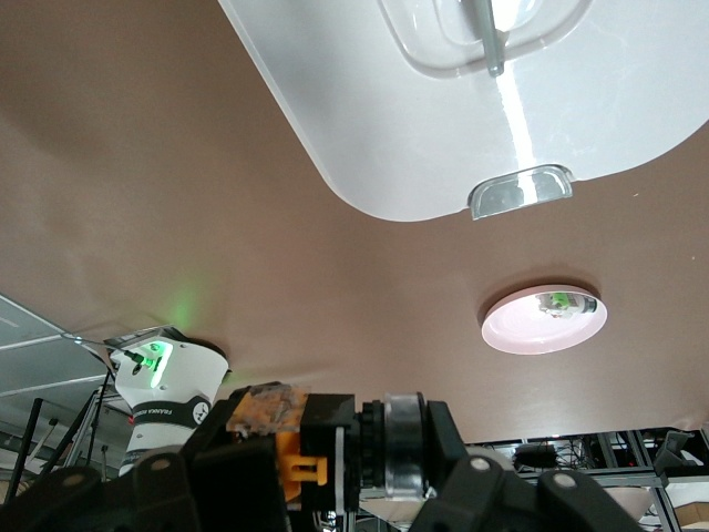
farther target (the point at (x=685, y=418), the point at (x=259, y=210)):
point at (x=685, y=418)
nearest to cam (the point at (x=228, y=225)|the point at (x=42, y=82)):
point at (x=42, y=82)
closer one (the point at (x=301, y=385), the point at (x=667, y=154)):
point at (x=667, y=154)
